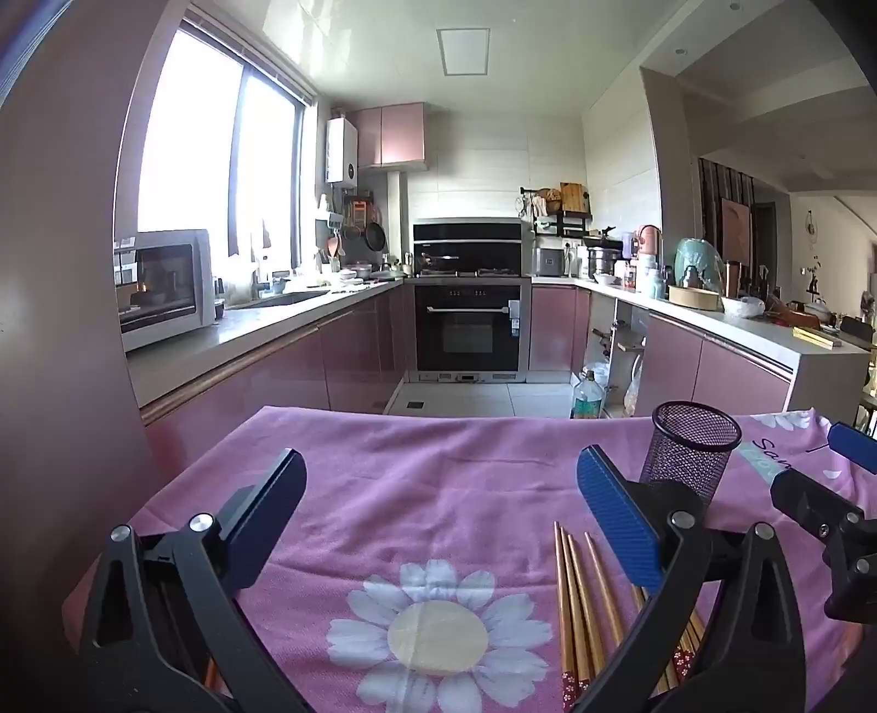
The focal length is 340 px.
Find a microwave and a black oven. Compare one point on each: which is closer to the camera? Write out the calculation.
Microwave: pixel (163, 268), depth ≈ 52.7 cm
Black oven: pixel (467, 325), depth ≈ 240.8 cm
Compare the depths: 52.7 < 240.8
Closer to the camera: microwave
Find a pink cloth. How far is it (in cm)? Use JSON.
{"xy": [443, 511], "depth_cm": 27.8}
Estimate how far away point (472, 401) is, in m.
2.21
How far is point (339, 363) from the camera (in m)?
1.23
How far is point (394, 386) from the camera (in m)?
2.25
